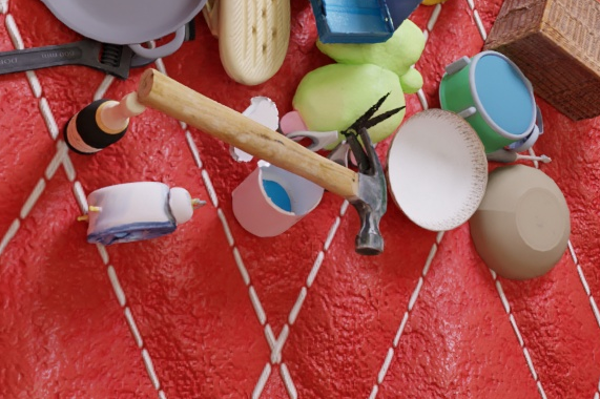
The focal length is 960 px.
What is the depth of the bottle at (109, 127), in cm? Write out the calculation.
Endpoints: (68, 145), (138, 100)
Actual span ≈ 8.0 cm
Span in the image = √((138 − 68)² + (145 − 100)²) = 83 px
Distance = focal length × actual span / span in the image = 960 × 8.0 / 83 = 92.5 cm
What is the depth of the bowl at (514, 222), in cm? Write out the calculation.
Endpoints: (519, 164), (519, 280)
Actual span ≈ 15.0 cm
Span in the image = 280 − 164 = 116 px
Distance = focal length × actual span / span in the image = 960 × 15.0 / 116 = 124.1 cm
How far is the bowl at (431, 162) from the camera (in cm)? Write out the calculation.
Endpoints: (435, 108), (435, 231)
Actual span ≈ 15.0 cm
Span in the image = 231 − 108 = 123 px
Distance = focal length × actual span / span in the image = 960 × 15.0 / 123 = 117.1 cm
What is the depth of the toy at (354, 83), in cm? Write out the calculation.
Endpoints: (408, 20), (342, 163)
Actual span ≈ 18.6 cm
Span in the image = √((408 − 342)² + (163 − 20)²) = 157 px
Distance = focal length × actual span / span in the image = 960 × 18.6 / 157 = 113.7 cm
